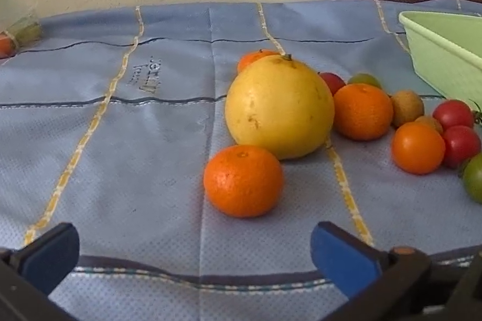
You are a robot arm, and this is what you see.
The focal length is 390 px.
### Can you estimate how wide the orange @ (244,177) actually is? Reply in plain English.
Looks like 1.5 inches.

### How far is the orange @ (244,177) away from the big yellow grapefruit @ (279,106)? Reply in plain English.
Somewhere around 1.9 inches.

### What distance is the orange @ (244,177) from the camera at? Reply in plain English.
About 7.0 inches from the camera.

